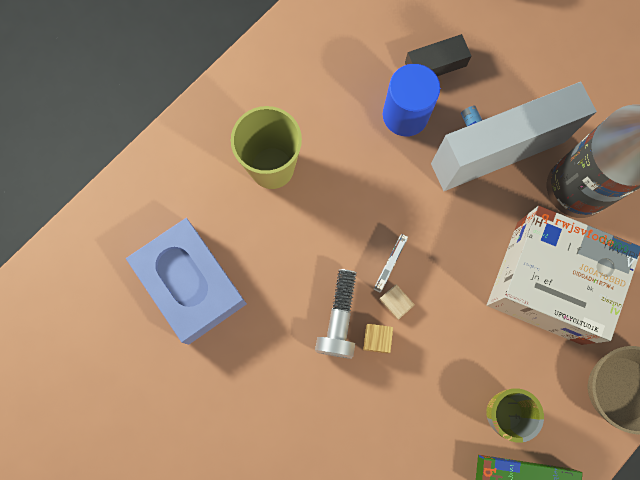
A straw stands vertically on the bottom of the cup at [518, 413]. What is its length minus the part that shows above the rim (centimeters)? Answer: 4.1
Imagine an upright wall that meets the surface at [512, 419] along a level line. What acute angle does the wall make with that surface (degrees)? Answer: 89
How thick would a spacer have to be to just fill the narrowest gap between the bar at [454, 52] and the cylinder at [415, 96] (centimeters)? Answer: 1.2
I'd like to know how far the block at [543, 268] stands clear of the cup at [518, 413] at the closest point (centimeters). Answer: 6.9
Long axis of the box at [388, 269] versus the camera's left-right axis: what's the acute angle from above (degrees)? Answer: 63
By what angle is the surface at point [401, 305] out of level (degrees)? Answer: 0
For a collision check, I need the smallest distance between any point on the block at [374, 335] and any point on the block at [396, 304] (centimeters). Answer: 1.1
